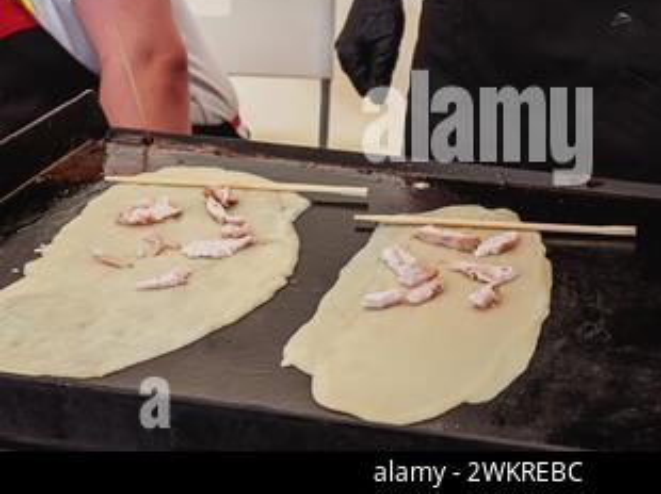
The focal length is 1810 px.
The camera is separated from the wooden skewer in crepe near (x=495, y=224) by 1.57 metres.
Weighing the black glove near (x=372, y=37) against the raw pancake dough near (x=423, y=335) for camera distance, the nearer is the raw pancake dough.
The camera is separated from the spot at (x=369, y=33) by 1.98 metres.
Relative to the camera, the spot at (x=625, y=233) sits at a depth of 1.54 metres.
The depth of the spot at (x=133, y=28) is 1.87 metres.
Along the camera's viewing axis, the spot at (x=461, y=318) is 1.44 metres out.
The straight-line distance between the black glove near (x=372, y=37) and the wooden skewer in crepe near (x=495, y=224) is 0.47 metres.
